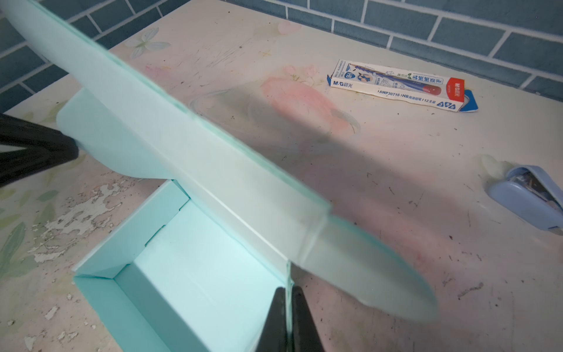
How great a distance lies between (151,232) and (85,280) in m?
0.062

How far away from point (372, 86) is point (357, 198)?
0.565ft

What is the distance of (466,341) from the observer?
0.167 meters

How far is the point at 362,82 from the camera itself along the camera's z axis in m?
0.301

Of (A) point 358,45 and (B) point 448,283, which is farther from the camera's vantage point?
(A) point 358,45

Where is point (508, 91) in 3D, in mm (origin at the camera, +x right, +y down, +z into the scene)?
(325, -128, 291)

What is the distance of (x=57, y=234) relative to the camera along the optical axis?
0.803ft

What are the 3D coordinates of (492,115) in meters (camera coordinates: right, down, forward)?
(0.285, -0.090, 0.274)

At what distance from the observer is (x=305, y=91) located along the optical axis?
32.7 cm

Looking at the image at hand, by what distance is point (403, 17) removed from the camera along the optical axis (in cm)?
34.6

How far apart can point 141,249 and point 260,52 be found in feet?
1.223

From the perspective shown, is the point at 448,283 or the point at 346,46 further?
the point at 346,46

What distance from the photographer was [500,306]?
0.576ft

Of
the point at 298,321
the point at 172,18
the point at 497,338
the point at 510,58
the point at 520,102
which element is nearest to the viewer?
the point at 298,321

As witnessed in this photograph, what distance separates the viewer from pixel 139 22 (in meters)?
0.522

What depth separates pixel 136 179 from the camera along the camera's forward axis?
272 millimetres

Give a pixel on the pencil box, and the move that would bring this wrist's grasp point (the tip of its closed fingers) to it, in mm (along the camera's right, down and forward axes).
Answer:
(402,86), offset (171, -184, 196)

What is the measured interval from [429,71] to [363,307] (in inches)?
13.76
